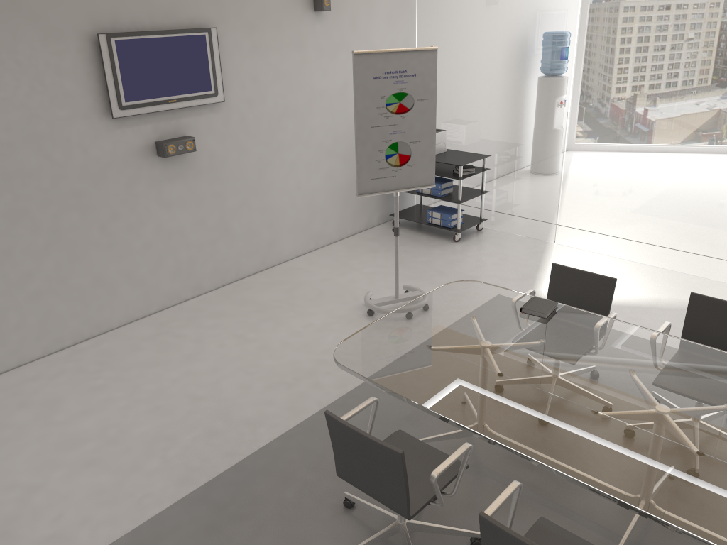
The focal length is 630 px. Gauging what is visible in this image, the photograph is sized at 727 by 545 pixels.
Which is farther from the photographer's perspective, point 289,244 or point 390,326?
point 289,244

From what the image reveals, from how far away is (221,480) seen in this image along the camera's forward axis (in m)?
3.46

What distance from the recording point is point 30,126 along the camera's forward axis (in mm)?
4294

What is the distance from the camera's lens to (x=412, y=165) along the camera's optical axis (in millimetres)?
4903

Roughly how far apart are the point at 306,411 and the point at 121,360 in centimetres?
158

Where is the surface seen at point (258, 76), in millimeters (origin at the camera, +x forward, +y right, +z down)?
(5590, -936, -1743)

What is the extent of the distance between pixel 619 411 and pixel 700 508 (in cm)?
58

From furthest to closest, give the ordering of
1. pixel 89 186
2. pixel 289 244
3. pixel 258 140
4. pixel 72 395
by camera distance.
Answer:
pixel 289 244
pixel 258 140
pixel 89 186
pixel 72 395

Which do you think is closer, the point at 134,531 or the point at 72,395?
the point at 134,531

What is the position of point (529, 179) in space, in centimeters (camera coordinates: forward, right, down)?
(665, 176, -99)

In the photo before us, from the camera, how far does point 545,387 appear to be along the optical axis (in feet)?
9.65

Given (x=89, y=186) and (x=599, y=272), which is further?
(x=599, y=272)

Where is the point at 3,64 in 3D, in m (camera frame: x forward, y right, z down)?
(4.08, -2.33, -1.35)

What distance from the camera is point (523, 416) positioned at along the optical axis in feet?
8.99

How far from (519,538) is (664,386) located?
4.30 ft

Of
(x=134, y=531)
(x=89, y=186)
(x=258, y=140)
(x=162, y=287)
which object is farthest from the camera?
(x=258, y=140)

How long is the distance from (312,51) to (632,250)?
3648 mm

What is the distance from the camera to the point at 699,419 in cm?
269

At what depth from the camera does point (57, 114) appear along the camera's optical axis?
4.40 meters

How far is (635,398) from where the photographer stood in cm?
284

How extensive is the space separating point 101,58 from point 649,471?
4.28 m

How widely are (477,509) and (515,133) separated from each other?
4.42 meters

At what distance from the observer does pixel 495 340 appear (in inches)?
132
